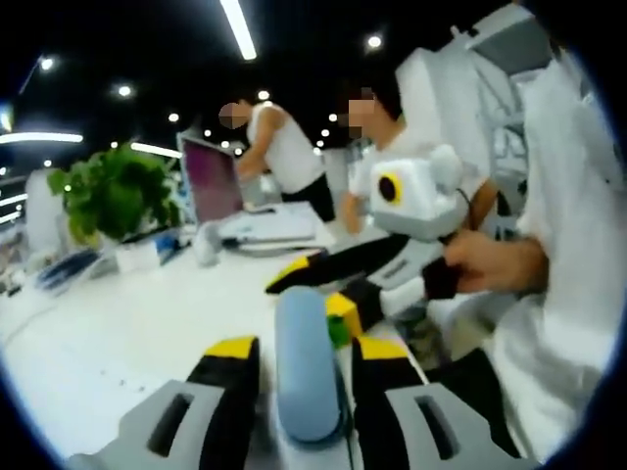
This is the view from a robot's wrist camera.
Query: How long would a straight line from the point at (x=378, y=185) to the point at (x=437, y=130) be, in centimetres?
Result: Roughly 237.5 centimetres.
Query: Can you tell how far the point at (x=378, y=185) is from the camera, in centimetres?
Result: Maybe 17.2 centimetres.
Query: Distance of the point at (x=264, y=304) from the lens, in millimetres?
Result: Its depth is about 184 millimetres.
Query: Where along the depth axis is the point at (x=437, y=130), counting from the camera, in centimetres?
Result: Maybe 176.6 centimetres.
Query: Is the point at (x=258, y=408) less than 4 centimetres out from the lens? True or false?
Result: false
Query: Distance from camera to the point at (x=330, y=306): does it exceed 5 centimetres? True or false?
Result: true
